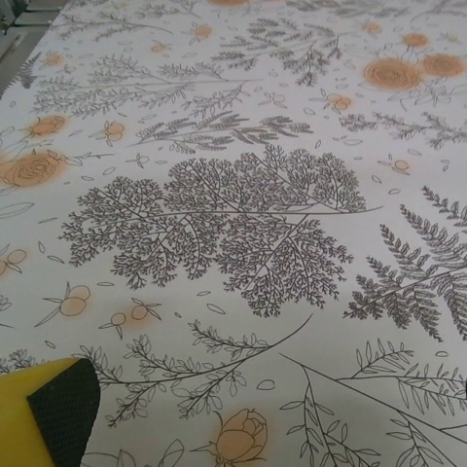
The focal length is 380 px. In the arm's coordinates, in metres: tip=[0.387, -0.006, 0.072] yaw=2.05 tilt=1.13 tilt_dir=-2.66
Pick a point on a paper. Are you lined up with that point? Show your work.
Paper: at (277, 209)
Where the gripper would land, going straight down: (282, 424)
Gap right in the image: about -0.001 m
Gap up in the image: about 0.102 m
Image right, in the arm's axes = (cos(yaw), sin(yaw)) = (cos(2.05), sin(2.05)) = (-0.461, 0.887)
Image up, in the arm's axes = (-sin(yaw), cos(yaw)) = (-0.887, -0.461)
Move = gap right * image right + gap up * image up = -0.001 * (-0.461, 0.887) + 0.102 * (-0.887, -0.461) = (-0.090, -0.048) m
New position = tip + move = (0.387, -0.006) + (-0.090, -0.048) = (0.297, -0.054) m
Distance to move = sqrt((-0.090)^2 + (-0.048)^2) = 0.102 m
Lined up (within 0.02 m)? 0.102 >= 0.02, so no
